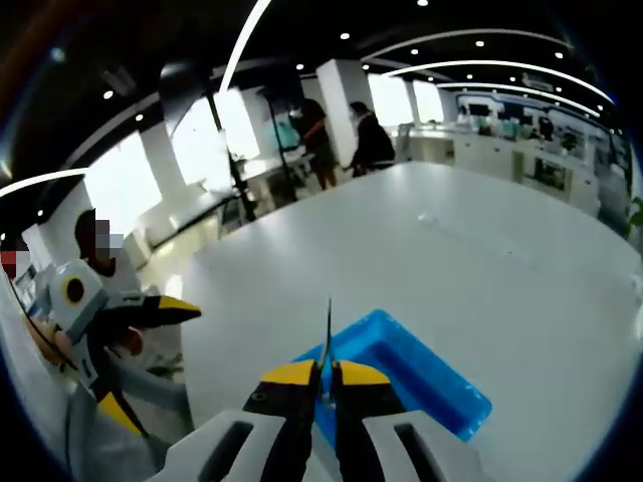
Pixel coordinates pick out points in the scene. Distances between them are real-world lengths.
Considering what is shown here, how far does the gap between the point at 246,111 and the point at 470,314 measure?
423.6 cm

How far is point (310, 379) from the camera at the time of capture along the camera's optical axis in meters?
0.080

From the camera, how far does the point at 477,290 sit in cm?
26.8

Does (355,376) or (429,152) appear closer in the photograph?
(355,376)

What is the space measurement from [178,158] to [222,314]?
152.33 inches

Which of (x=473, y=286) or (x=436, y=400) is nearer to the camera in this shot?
(x=436, y=400)

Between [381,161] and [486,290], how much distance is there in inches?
67.37

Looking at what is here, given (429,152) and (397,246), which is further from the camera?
(429,152)

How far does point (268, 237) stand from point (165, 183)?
374.4cm

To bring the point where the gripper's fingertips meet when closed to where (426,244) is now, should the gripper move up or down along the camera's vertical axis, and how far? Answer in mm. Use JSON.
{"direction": "up", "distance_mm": 86}

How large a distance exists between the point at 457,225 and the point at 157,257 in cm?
395.3

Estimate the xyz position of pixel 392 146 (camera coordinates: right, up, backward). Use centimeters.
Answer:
(61.1, 99.1, -165.7)

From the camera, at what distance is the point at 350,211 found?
59.9cm

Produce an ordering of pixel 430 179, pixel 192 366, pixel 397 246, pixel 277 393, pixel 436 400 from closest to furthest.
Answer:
pixel 277 393, pixel 436 400, pixel 192 366, pixel 397 246, pixel 430 179

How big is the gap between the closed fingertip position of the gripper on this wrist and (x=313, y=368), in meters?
0.036

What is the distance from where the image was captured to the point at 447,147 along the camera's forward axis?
7.651 ft

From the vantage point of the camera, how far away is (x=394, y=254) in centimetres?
39.4

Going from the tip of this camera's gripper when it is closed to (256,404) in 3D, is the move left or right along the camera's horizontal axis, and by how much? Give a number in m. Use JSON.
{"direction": "left", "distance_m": 0.028}

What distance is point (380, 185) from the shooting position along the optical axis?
0.741 metres

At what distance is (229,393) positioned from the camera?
0.222 meters

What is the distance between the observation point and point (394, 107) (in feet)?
12.160

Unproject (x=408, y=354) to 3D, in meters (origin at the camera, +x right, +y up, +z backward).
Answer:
(0.092, -0.107, -0.201)

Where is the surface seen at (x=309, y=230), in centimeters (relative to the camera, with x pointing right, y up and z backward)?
(-3.7, 6.8, -55.4)

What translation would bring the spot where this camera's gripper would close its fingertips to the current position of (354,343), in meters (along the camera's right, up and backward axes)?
(0.030, -0.039, -0.103)

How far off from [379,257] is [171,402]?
434mm

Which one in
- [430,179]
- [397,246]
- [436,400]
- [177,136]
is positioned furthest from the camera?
[177,136]

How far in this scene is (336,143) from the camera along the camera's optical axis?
355.7cm
